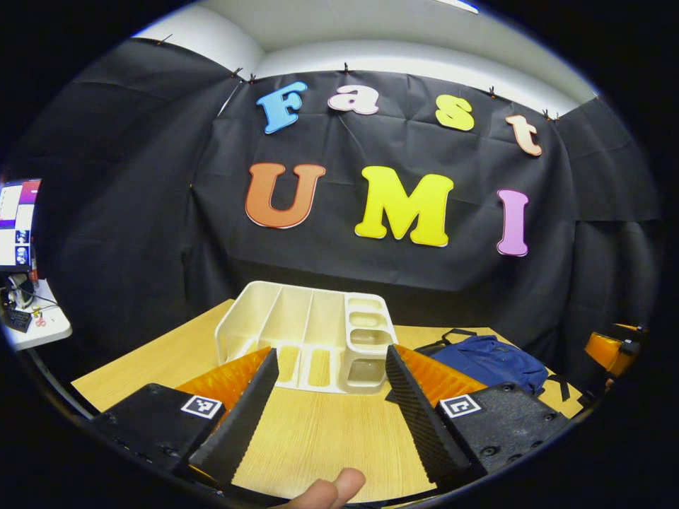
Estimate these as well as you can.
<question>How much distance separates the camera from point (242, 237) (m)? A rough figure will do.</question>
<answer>It's about 0.81 m away.</answer>
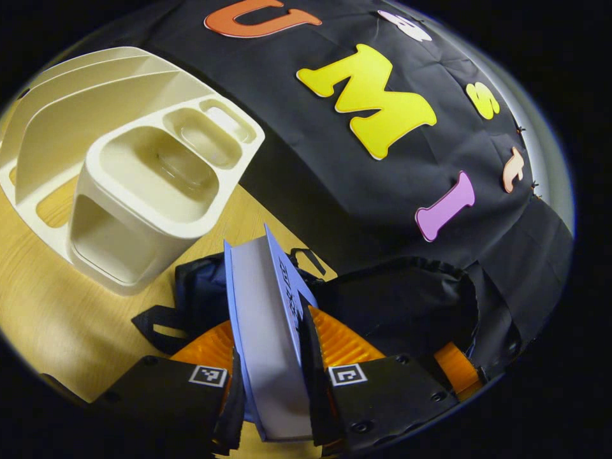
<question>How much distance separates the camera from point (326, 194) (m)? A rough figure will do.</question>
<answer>It's about 0.56 m away.</answer>
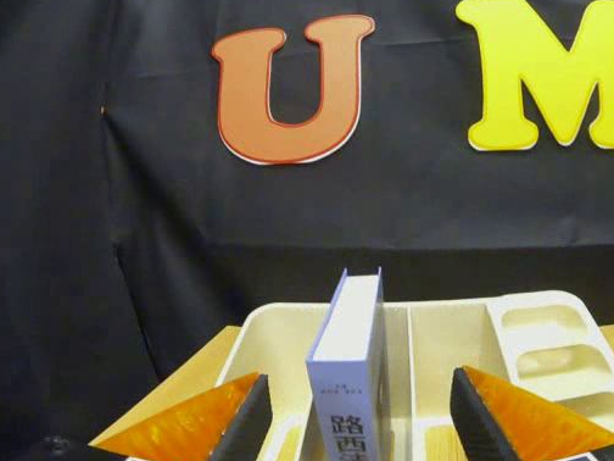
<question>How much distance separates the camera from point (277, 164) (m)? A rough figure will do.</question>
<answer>It's about 0.66 m away.</answer>
